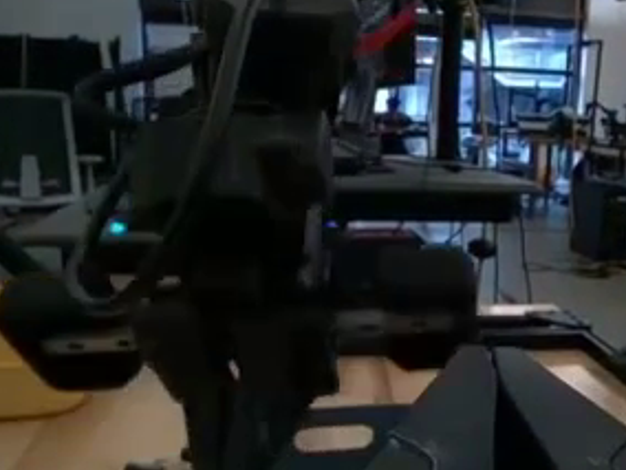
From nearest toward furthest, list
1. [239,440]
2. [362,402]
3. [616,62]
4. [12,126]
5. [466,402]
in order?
[466,402], [239,440], [362,402], [12,126], [616,62]

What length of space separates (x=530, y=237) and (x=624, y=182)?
33.32 inches

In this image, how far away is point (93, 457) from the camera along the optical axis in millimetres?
551

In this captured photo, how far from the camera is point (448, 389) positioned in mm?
89

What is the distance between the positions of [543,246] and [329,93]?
16.716ft

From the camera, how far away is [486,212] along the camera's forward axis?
1.144 m

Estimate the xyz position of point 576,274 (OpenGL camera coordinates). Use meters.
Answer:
(1.746, -0.262, -4.569)

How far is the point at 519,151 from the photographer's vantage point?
18.082 feet

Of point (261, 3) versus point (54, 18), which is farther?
point (54, 18)

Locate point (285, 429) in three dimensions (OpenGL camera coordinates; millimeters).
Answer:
(-10, -76, -283)

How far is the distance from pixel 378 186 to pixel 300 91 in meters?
0.855

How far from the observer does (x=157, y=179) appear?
264mm

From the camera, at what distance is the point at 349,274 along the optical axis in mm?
280

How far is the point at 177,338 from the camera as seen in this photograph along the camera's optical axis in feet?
0.901

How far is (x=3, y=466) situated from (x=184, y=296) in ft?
1.129

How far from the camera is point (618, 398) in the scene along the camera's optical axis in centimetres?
63.7

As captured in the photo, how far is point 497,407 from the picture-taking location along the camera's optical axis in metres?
0.083

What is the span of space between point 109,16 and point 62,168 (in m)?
2.142

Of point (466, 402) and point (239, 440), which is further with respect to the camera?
point (239, 440)

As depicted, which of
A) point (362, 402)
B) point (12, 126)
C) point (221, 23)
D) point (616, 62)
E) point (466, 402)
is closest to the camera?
point (466, 402)

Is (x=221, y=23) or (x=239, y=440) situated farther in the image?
(x=221, y=23)

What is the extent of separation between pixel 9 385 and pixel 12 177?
3653 millimetres

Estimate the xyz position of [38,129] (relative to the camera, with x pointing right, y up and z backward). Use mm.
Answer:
(-1402, 545, -3984)
